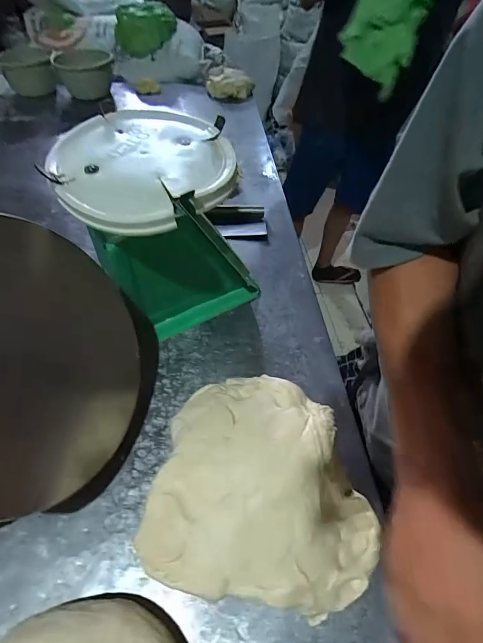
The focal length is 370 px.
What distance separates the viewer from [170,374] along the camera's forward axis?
1.901ft

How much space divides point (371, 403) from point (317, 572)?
0.682 feet

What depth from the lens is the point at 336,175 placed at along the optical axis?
152.0 cm

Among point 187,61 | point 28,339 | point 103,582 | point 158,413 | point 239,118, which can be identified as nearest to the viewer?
point 103,582

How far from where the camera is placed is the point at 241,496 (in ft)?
1.223

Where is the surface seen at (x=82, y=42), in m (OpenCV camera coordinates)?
(-0.628, -1.102, 1.468)

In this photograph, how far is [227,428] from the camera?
42.4 cm

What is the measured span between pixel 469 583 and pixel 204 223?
1.487 feet

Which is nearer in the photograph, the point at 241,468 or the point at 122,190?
the point at 241,468

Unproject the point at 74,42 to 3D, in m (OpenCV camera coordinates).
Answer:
(-0.659, -1.100, 1.462)

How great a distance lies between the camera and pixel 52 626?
32.6cm

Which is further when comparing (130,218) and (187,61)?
(187,61)

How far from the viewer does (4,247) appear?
2.166ft

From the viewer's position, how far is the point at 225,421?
43.5cm

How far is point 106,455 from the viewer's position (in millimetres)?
449

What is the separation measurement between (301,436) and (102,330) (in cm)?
51.9

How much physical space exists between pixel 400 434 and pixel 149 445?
347mm

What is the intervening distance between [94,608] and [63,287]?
21.42 inches

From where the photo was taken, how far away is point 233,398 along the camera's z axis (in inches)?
18.42

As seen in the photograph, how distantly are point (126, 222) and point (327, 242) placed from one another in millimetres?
1574

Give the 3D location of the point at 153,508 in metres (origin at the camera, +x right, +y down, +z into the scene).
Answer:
(-0.093, 0.199, 0.380)

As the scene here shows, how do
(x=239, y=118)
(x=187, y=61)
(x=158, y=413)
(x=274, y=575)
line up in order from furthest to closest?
(x=187, y=61) → (x=239, y=118) → (x=158, y=413) → (x=274, y=575)

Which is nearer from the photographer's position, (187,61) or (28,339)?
(28,339)
